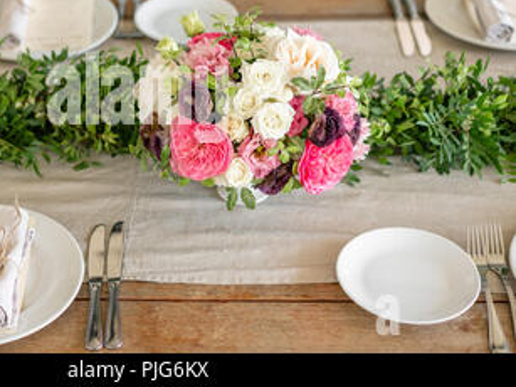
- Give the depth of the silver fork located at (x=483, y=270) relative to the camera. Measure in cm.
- 154.7 centimetres.
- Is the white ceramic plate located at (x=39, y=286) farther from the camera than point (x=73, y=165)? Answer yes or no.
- No.
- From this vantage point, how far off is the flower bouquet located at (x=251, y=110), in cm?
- 147.7 centimetres.
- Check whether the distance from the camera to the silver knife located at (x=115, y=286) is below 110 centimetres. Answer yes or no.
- No.
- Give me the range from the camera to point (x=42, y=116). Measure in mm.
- 1759 millimetres.
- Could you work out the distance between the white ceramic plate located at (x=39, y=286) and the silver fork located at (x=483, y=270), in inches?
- 22.2 inches.
